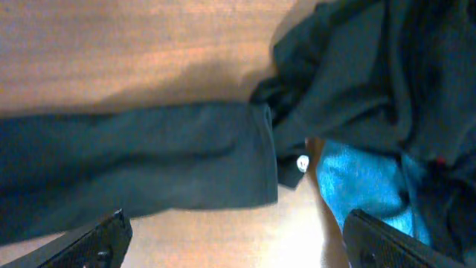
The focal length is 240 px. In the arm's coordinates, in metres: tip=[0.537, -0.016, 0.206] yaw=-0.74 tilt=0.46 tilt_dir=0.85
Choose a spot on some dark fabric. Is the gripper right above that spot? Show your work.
Dark fabric: pixel (144, 161)
Going straight down, the gripper lands at: (238, 169)
Error right in the image: about -0.110 m
Error up in the image: about 0.008 m
Image right, in the arm's axes = (cos(yaw), sin(yaw)) = (cos(-0.74), sin(-0.74)) = (0.738, -0.674)
Image up, in the arm's axes = (-sin(yaw), cos(yaw)) = (0.674, 0.738)
Move = error right * image right + error up * image up = -0.110 * (0.738, -0.674) + 0.008 * (0.674, 0.738) = (-0.076, 0.080) m
Target = tip + move = (0.537, -0.016) + (-0.076, 0.080) = (0.461, 0.064) m
Length of the move = sqrt((-0.076)^2 + 0.080^2) = 0.110 m
Lined up (within 0.02 m)? 0.110 >= 0.02, so no
